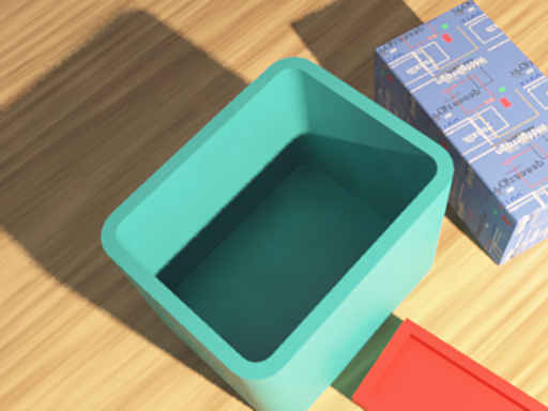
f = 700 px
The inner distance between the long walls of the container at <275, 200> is 101 millimeters.
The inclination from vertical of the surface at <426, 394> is 90 deg.
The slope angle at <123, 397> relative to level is 0 deg.
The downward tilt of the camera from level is 62 deg.
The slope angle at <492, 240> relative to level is 90 deg.
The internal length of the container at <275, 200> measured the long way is 132 millimeters.
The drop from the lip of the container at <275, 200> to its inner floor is 102 millimeters.
